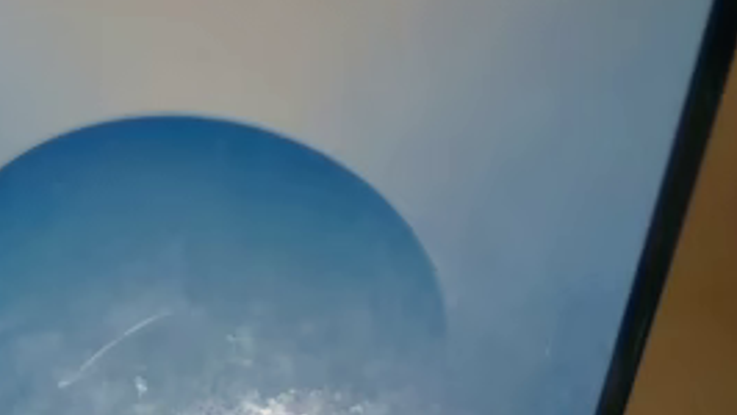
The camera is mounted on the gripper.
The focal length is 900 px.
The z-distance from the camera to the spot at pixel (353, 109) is 68mm.
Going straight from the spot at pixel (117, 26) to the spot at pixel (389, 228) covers 26mm.
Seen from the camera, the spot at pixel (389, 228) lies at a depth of 73mm.
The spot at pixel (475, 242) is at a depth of 75mm.
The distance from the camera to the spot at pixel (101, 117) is 65mm.
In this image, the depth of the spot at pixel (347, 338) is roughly 77mm.
